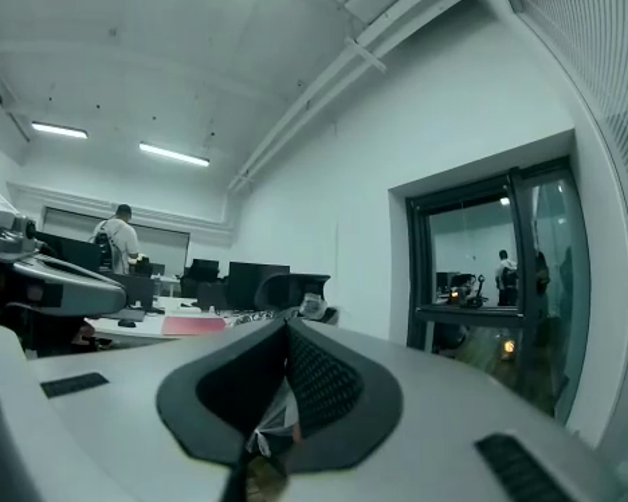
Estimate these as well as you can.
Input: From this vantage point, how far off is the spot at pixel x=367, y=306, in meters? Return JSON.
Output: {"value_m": 1.5}
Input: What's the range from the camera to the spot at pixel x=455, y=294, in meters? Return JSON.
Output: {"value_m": 1.3}
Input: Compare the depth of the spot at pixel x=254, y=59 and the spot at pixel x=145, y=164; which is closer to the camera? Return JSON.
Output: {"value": "spot at pixel x=254, y=59"}
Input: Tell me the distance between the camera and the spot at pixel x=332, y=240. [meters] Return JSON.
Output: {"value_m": 1.9}
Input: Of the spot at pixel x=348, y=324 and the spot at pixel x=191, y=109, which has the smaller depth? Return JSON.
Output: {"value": "spot at pixel x=348, y=324"}
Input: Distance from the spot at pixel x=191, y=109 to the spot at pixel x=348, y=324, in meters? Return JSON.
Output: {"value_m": 3.5}
